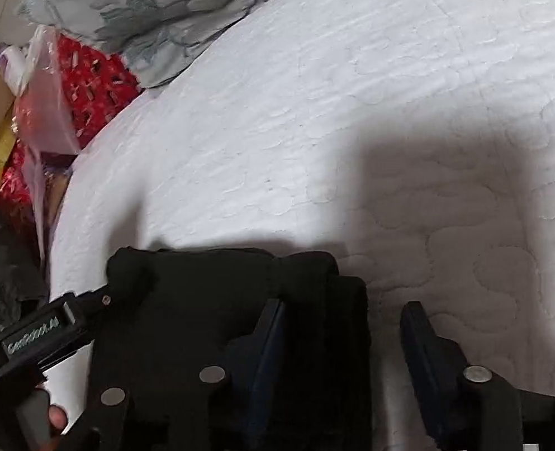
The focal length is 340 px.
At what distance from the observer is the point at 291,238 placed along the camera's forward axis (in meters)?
0.164

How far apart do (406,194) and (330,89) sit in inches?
3.20

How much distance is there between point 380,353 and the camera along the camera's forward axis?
0.388 ft

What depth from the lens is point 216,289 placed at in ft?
0.567

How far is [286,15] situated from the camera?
24.9 cm

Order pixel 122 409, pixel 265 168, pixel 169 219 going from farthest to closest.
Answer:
1. pixel 169 219
2. pixel 265 168
3. pixel 122 409

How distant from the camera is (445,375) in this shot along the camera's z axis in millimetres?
73

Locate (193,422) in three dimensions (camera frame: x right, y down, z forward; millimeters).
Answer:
(-20, 43, 66)

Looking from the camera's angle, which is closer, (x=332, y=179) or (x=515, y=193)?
(x=515, y=193)

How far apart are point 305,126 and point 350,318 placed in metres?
0.106

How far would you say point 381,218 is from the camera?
0.136 meters

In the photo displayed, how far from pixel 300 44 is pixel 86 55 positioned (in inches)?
18.80

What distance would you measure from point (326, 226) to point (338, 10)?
0.158 m

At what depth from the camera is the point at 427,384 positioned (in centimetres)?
7.5

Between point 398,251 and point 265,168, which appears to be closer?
point 398,251

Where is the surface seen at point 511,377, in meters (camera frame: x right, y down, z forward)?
(0.074, 0.051, 0.085)

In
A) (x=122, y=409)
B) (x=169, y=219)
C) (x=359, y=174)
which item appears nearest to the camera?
(x=122, y=409)

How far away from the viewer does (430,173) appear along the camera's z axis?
12.6 centimetres

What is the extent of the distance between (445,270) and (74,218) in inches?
23.24

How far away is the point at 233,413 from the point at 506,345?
87mm

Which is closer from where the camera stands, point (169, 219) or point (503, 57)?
point (503, 57)

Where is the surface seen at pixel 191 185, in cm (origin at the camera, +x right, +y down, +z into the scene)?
(-6.2, -2.8, 24.1)

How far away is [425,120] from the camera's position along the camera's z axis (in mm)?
134
